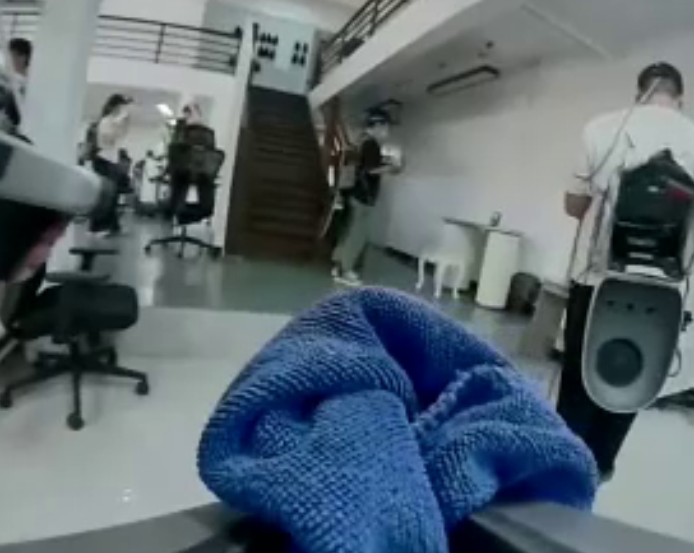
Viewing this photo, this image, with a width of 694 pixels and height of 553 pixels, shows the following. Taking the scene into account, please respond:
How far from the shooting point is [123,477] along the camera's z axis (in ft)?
4.184

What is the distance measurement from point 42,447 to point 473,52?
498.8 cm

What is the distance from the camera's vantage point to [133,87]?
7.223 meters

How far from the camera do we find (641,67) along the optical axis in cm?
252.7

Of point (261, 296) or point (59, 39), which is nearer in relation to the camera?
point (59, 39)

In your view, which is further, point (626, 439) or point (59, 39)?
point (626, 439)

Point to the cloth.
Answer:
(381, 516)

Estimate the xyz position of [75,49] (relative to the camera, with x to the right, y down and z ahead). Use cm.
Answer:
(-140.5, -116.3, 164.2)

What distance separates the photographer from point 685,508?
51.50 inches

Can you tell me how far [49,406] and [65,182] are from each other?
199.4 cm

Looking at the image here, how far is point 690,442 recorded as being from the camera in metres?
1.893

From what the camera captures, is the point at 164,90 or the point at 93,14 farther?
the point at 164,90

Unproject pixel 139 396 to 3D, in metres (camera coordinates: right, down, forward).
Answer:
(-1.065, 0.598, 1.815)

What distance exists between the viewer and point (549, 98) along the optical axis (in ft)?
11.563

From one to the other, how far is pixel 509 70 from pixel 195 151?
362.5 centimetres

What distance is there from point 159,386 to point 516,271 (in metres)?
3.374

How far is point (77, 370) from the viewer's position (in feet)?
5.467

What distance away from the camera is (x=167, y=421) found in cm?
166.9
